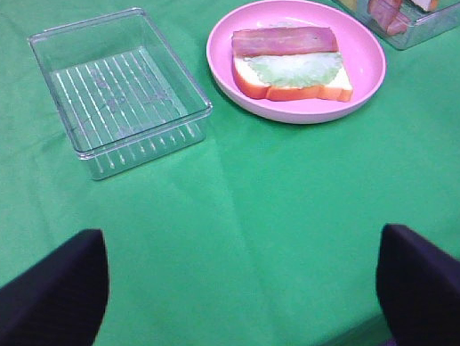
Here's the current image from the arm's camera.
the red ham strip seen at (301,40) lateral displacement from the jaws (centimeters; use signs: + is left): -7.9
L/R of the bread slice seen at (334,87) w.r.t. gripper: right
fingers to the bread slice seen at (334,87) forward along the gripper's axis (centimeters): 38.0
